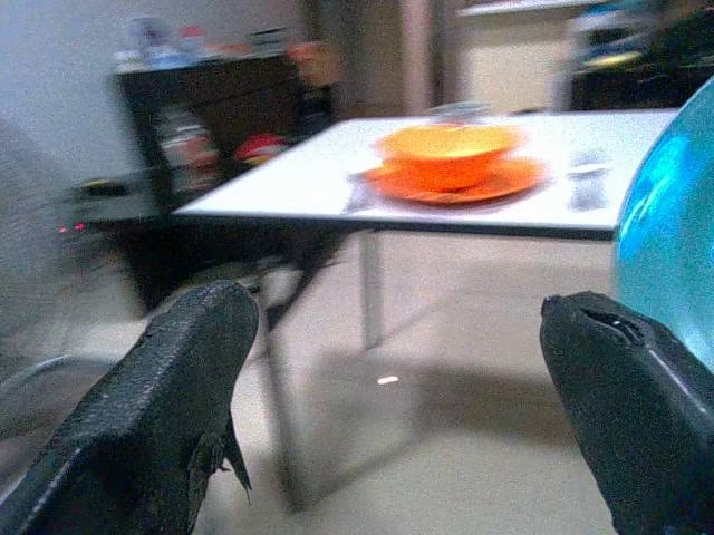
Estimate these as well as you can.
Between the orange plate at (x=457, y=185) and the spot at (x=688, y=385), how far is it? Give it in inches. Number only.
20.6
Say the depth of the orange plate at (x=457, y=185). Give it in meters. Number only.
0.567
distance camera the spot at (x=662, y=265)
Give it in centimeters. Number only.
19.7
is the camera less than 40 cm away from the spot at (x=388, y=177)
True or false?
false
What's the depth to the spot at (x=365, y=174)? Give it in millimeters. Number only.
693
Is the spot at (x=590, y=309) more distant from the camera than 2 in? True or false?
true
